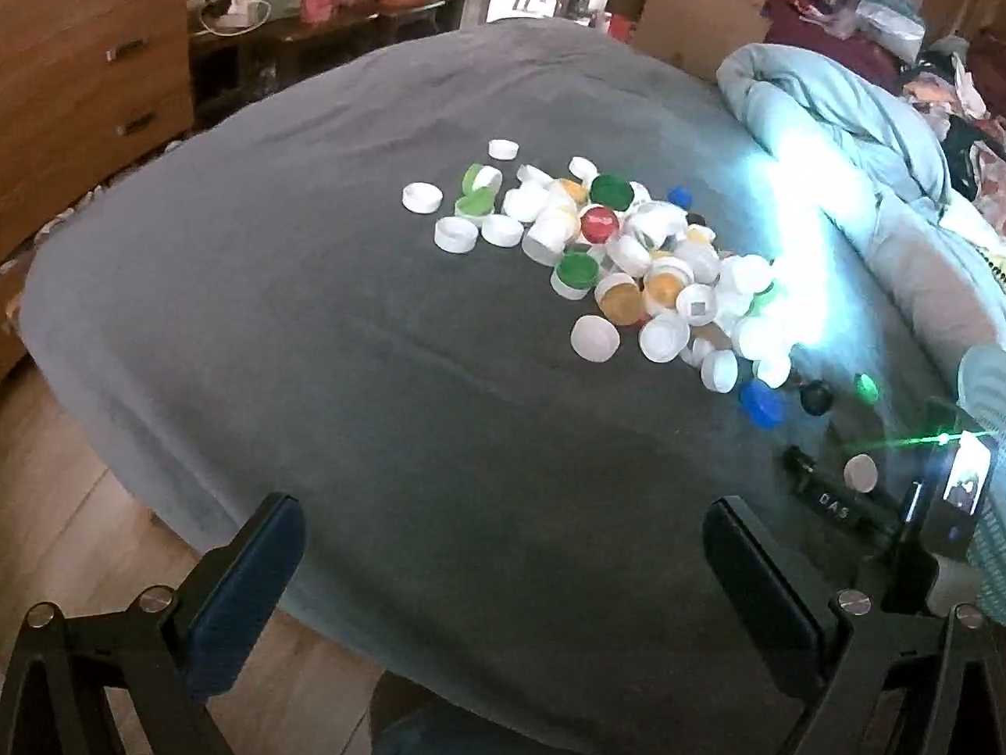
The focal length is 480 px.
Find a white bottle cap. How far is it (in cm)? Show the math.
Pixel: (596, 338)
Edge pixels: (574, 324), (614, 353)
Apparent size = sqrt((614 - 574)^2 + (353 - 324)^2) = 49 px
Real size: about 3.2 cm
Distance = focal length * real size / apparent size = 480 * 3.2 / 49 = 31.3 cm
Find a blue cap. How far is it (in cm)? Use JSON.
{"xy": [761, 402], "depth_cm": 31.0}
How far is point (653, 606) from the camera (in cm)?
20.8
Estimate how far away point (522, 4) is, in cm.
355.7
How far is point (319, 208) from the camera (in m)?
0.348
